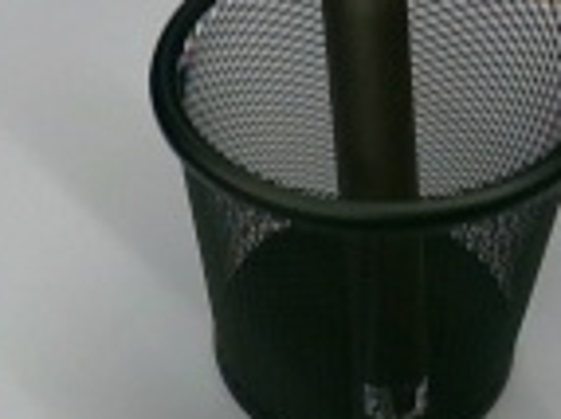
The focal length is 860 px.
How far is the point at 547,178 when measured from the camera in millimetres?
153

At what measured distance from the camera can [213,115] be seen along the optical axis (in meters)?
0.187

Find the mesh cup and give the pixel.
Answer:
(390,217)

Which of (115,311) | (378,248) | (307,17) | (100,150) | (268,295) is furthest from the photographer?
(100,150)

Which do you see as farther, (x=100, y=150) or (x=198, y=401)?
(x=100, y=150)

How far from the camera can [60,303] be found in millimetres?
257

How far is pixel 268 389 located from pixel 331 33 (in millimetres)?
88

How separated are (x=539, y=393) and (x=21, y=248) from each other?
0.538ft

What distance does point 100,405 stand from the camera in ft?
0.763

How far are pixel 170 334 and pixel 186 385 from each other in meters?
0.018

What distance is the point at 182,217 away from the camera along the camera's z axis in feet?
0.916

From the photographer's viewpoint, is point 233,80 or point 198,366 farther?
point 198,366

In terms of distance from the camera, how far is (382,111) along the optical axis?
0.589 ft

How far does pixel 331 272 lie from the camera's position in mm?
164

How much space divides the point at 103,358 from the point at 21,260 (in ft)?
0.164

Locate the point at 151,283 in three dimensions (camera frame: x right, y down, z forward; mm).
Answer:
(-40, 23, 261)

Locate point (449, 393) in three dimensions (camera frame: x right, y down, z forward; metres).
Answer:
(0.041, 0.045, 0.207)

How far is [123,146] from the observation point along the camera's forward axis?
30.4cm
